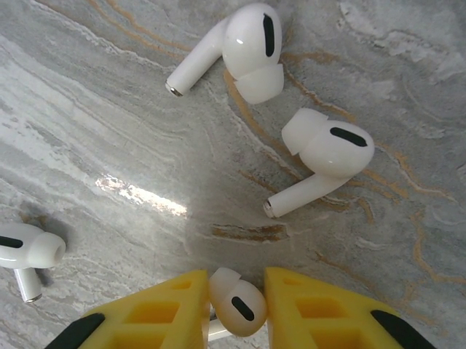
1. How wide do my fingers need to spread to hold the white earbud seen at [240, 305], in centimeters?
Around 1.4 centimeters
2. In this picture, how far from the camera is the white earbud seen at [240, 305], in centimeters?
Around 8.4 centimeters
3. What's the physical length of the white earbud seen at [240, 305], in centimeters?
Around 2.1 centimeters
